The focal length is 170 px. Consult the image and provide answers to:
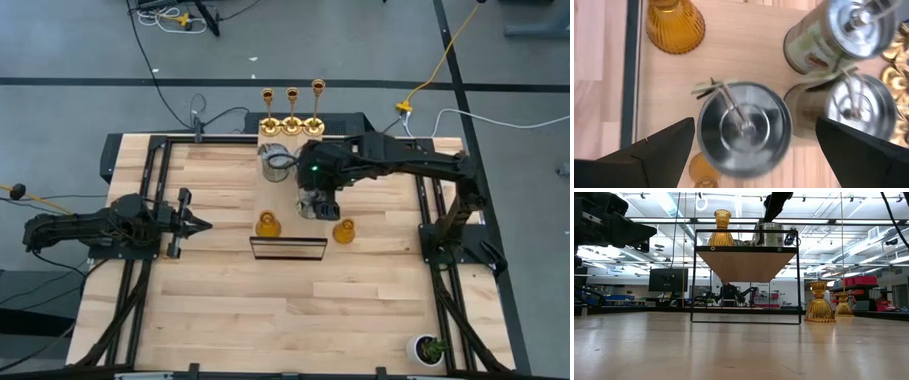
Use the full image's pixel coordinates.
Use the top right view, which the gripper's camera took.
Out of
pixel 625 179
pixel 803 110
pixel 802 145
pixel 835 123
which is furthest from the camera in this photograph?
pixel 802 145

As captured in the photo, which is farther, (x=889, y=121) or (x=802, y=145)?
(x=802, y=145)

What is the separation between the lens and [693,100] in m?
0.213

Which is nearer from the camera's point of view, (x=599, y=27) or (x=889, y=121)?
(x=889, y=121)

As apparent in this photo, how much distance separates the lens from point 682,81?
21.2cm

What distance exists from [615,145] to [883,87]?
1.397ft

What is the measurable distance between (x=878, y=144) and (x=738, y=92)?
92 millimetres

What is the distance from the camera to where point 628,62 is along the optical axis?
0.169m

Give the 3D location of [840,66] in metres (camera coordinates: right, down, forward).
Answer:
(0.097, -0.027, 0.162)

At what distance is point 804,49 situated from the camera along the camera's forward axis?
0.639ft

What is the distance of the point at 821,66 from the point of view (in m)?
0.194

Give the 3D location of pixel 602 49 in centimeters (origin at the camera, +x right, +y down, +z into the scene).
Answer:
(-26.7, -8.9, 32.6)

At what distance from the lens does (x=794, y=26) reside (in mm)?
244

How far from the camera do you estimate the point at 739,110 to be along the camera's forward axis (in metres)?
0.135

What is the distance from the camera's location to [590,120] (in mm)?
318

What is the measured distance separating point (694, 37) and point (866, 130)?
0.678 ft

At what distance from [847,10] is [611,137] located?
0.419 m

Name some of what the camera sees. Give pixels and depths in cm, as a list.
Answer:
- silver can (746, 128): 13.3 cm
